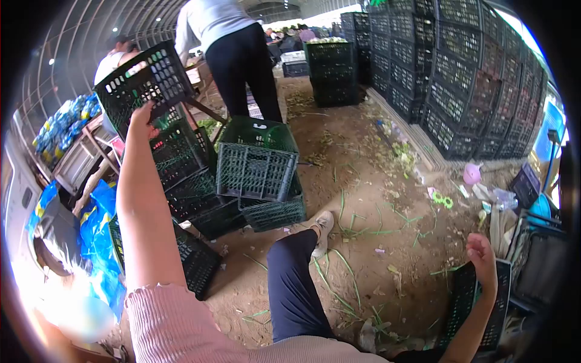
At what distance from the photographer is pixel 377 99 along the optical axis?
1.625 m

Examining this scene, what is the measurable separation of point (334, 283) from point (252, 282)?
1.297 ft

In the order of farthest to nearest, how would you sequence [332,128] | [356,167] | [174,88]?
1. [332,128]
2. [356,167]
3. [174,88]

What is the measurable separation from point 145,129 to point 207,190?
0.506 m

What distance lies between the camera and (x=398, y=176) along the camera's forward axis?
1089 mm

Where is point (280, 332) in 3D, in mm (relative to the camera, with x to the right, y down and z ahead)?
(-20, 398, 403)

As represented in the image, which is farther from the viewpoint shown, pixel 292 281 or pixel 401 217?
pixel 401 217

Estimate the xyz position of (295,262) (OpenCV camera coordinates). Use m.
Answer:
(0.021, 0.190, 0.453)

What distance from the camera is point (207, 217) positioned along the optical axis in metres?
0.892

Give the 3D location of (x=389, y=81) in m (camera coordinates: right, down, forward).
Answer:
(0.978, -1.025, 1.390)

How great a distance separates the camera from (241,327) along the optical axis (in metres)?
0.676

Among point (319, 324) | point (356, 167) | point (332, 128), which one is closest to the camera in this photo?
point (319, 324)

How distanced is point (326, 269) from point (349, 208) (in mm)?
369

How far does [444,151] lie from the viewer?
3.163 ft

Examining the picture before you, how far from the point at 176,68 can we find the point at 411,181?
135.4cm

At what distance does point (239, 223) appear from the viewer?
101.0 cm

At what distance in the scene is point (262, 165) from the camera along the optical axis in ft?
2.240

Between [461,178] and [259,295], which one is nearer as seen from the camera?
[259,295]

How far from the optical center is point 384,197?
3.262ft

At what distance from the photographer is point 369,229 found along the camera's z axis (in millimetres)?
885

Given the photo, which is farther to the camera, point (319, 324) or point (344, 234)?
point (344, 234)

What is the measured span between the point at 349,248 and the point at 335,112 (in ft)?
4.713

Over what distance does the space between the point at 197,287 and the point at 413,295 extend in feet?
3.427
